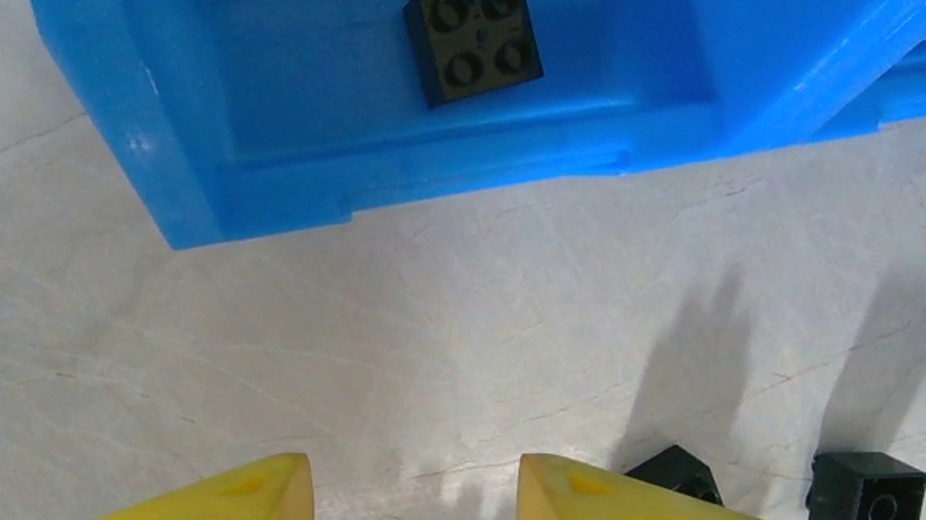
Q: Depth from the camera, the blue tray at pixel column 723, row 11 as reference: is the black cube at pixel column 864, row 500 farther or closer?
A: farther
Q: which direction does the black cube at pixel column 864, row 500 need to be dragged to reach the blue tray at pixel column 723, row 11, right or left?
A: left
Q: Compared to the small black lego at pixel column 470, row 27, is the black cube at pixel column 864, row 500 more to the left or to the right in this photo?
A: right
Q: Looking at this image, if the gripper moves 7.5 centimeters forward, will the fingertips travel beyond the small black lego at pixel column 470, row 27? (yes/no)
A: no
